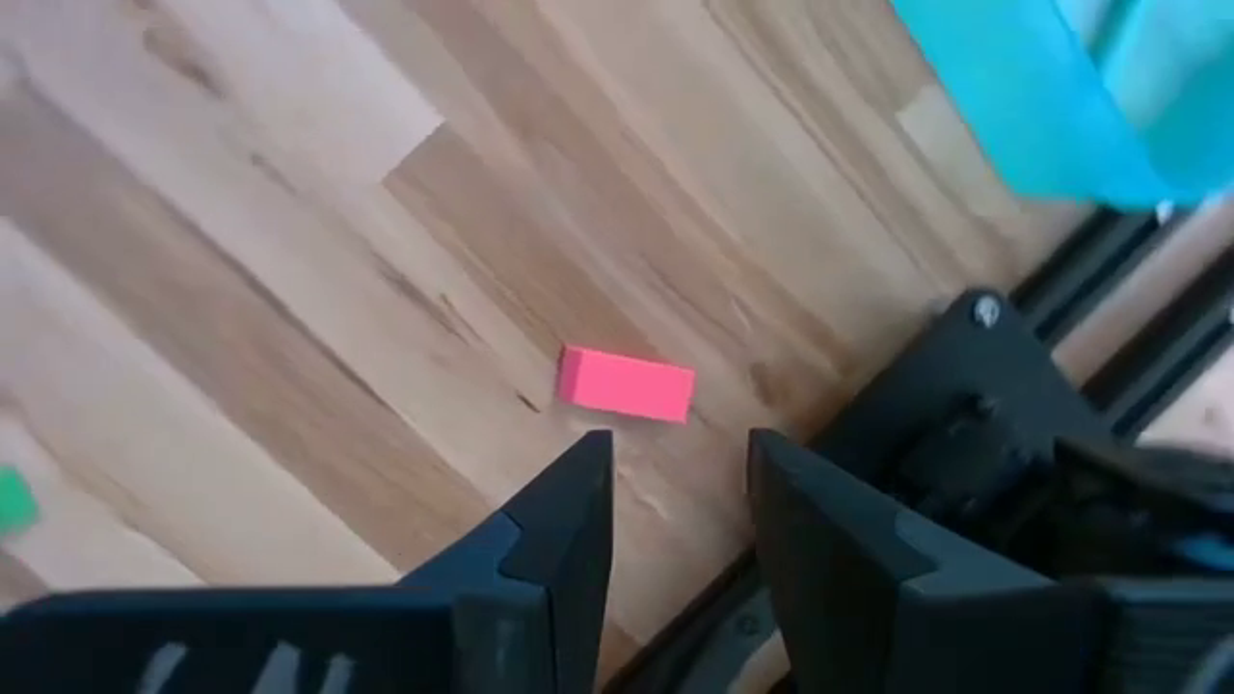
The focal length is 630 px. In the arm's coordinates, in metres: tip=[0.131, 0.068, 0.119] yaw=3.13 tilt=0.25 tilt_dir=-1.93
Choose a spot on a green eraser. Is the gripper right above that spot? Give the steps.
Green eraser: at (20, 507)
Going straight down, the gripper lands at: (626, 356)
Error right in the image ≈ -0.216 m
Error up in the image ≈ -0.053 m
Image right, in the arm's axes = (cos(yaw), sin(yaw)) = (cos(3.13), sin(3.13)) = (-1.000, 0.012)
Image up, in the arm's axes = (-sin(yaw), cos(yaw)) = (-0.012, -1.000)
Move = error right × image right + error up × image up = -0.216 × (-1.000, 0.012) + (-0.053) × (-0.012, -1.000) = (0.217, 0.050) m
Target = tip + move = (0.131, 0.068) + (0.217, 0.050) = (0.348, 0.118) m
Length of the move = √(0.217² + 0.050²) = 0.223 m
Lined up (within 0.02 m)? 0.223 ≥ 0.02, so no
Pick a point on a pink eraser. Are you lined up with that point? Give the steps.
Pink eraser: at (610, 382)
Going straight down, the gripper lands at: (626, 356)
Error right in the image ≈ -0.007 m
Error up in the image ≈ -0.010 m
Image right, in the arm's axes = (cos(yaw), sin(yaw)) = (cos(3.13), sin(3.13)) = (-1.000, 0.012)
Image up, in the arm's axes = (-sin(yaw), cos(yaw)) = (-0.012, -1.000)
Move = error right × image right + error up × image up = -0.007 × (-1.000, 0.012) + (-0.010) × (-0.012, -1.000) = (0.007, 0.010) m
Target = tip + move = (0.131, 0.068) + (0.007, 0.010) = (0.138, 0.078) m
Length of the move = √(0.007² + 0.010²) = 0.012 m
Lined up (within 0.02 m)? 0.012 < 0.02, so yes
